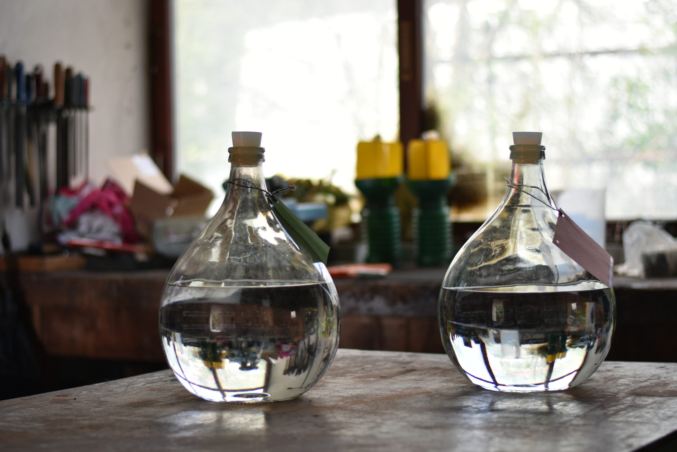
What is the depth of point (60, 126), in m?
4.286
